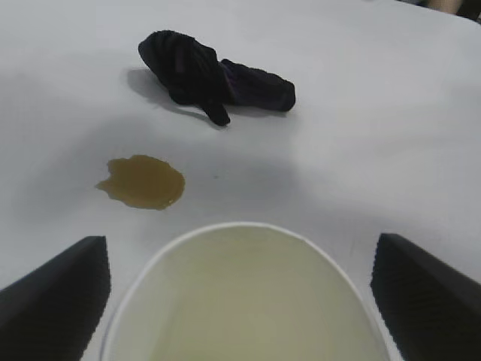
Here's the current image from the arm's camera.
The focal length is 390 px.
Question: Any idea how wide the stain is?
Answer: 4.7 centimetres

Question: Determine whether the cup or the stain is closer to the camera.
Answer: the cup

